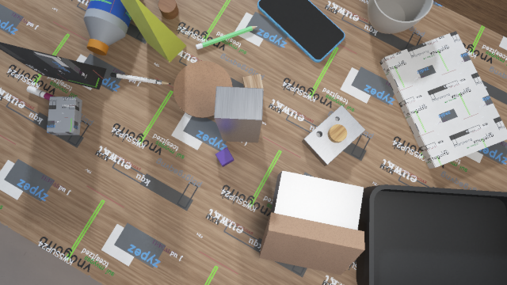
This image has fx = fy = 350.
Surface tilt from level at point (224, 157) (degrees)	1
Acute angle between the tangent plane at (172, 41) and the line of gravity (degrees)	0
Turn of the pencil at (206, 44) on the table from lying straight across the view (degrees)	21
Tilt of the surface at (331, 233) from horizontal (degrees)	29
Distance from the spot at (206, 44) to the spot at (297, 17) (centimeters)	16.2
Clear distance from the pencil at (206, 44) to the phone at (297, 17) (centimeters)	2.5
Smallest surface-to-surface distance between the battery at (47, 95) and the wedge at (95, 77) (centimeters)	2.4
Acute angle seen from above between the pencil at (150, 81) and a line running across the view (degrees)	9
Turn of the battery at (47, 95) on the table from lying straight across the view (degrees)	22
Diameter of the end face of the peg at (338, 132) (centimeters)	2.7
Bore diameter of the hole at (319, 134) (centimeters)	1.0
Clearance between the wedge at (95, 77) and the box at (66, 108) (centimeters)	2.4
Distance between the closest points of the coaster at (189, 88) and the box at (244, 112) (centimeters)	1.2
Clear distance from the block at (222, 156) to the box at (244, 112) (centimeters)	1.3
